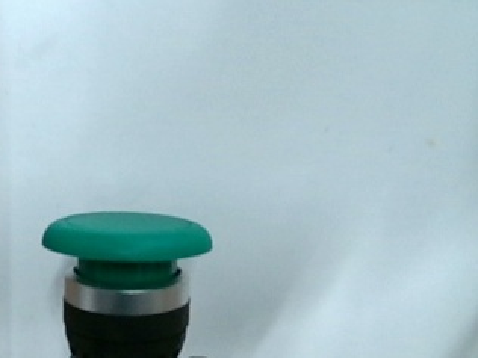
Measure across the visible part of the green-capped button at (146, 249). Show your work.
True size: about 3.7 cm
Edges: (50, 249), (209, 249)
Apparent size = 209 - 50 = 159 px
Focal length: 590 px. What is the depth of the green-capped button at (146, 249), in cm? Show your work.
Depth = focal length * true size / apparent size = 590 * 3.7 / 159 = 13.7 cm
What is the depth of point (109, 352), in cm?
13.1
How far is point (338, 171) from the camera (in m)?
0.230
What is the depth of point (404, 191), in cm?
23.3
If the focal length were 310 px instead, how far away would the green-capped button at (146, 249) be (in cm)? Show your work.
Depth = focal length * true size / apparent size = 310 * 3.7 / 159 = 7.2 cm
